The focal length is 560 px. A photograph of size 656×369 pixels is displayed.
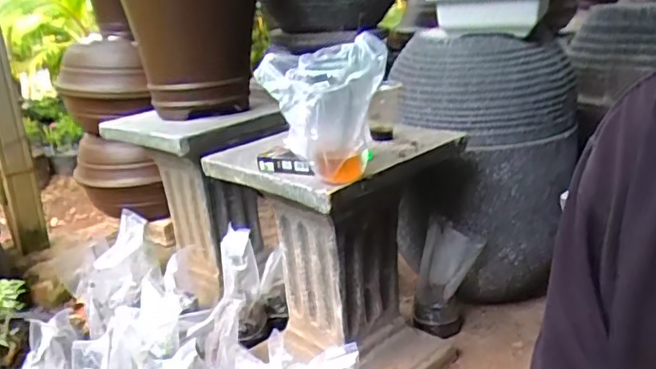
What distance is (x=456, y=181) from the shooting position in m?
1.12

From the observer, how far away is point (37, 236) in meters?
1.59

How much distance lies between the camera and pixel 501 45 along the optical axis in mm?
1117

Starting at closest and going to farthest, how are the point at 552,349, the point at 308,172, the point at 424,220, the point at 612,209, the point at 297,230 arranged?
the point at 612,209, the point at 552,349, the point at 308,172, the point at 297,230, the point at 424,220

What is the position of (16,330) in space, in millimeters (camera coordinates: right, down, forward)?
(-634, 296, 1144)

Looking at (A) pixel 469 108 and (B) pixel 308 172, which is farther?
(A) pixel 469 108

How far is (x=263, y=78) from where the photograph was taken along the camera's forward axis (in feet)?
2.48

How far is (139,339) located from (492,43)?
0.86 metres

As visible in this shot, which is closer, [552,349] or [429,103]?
[552,349]

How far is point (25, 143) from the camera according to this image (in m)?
1.52

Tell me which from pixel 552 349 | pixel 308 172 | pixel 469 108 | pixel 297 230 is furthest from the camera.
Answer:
pixel 469 108

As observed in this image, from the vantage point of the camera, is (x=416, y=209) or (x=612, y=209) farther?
(x=416, y=209)

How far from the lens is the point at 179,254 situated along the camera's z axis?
1.18 meters

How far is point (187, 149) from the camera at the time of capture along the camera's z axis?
3.649 ft

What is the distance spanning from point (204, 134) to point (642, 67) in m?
1.02

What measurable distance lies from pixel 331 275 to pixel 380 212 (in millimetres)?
141

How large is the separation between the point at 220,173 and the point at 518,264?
2.131 feet

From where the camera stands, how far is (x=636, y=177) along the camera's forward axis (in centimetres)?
22.3

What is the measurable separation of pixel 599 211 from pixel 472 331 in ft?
3.40

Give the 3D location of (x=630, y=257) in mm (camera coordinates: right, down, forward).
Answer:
(118, 29, 220)

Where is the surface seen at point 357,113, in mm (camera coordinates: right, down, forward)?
(40, -94, 751)

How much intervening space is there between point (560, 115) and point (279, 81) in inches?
24.87

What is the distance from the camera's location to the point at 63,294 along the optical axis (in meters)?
1.41
